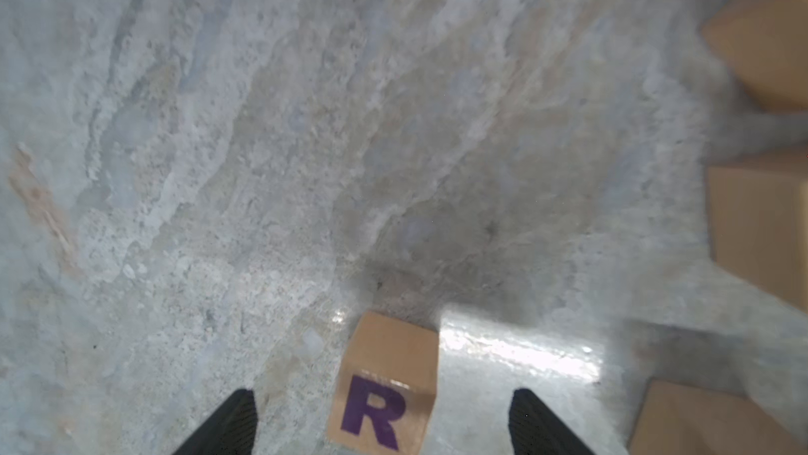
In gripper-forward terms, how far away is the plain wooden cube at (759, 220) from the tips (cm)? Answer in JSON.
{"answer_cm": 0.9}
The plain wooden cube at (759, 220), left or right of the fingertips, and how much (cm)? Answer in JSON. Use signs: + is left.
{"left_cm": -9.1}
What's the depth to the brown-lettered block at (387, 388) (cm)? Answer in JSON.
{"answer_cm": 9.8}
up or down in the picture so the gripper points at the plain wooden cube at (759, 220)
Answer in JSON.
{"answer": "up"}
